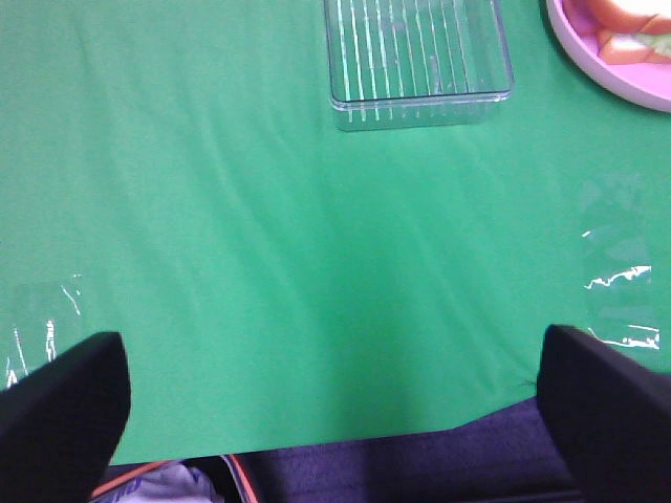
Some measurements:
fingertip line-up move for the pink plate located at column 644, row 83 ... Right by 255 mm / up by 33 mm
